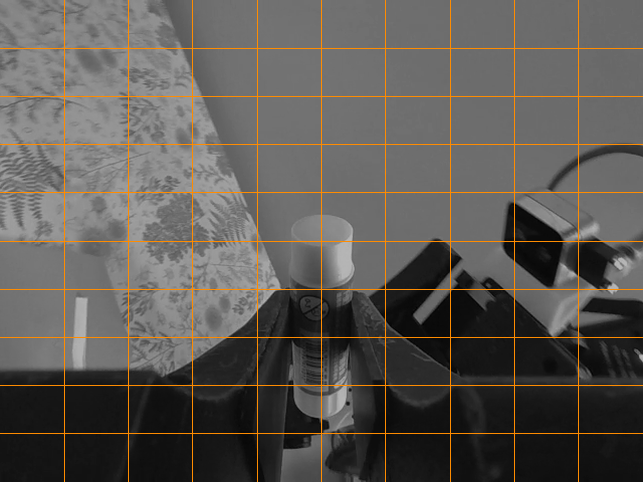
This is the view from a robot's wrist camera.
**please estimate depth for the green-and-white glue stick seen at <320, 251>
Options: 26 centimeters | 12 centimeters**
12 centimeters

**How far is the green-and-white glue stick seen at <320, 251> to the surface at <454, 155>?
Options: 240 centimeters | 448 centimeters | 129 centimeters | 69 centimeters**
69 centimeters

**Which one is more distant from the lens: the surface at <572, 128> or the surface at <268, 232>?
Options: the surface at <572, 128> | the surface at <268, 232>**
the surface at <268, 232>

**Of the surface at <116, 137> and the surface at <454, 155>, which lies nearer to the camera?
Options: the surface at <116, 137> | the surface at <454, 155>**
the surface at <116, 137>

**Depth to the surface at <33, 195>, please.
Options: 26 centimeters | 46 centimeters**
46 centimeters

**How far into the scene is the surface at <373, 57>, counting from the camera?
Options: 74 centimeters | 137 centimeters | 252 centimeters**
74 centimeters

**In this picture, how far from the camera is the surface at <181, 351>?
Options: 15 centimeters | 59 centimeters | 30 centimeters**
59 centimeters

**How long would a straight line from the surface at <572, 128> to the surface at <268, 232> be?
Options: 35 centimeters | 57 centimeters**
57 centimeters

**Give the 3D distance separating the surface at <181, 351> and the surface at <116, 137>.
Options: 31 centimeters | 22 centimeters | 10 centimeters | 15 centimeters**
31 centimeters

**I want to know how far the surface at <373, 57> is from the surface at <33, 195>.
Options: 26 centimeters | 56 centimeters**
56 centimeters

